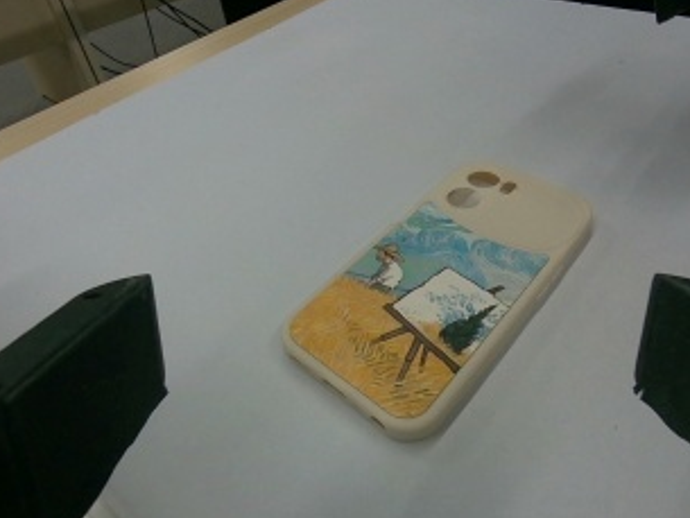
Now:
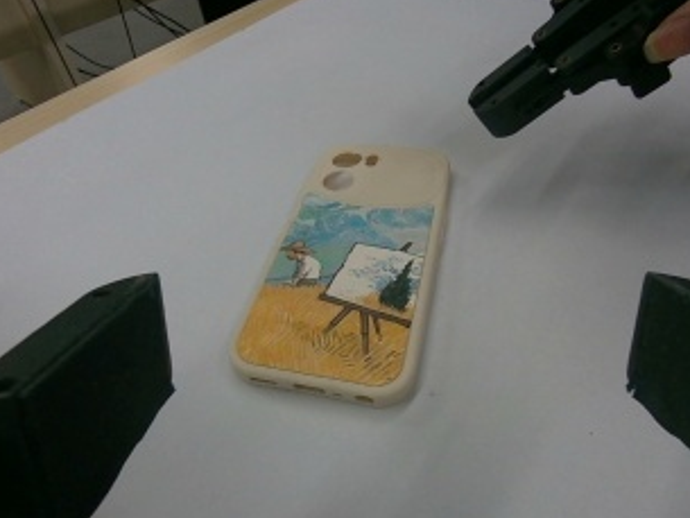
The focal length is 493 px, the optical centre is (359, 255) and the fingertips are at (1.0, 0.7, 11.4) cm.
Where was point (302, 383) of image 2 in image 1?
[329, 380]
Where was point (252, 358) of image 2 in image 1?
[298, 338]
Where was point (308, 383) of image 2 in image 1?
[335, 383]
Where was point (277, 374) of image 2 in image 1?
[312, 362]
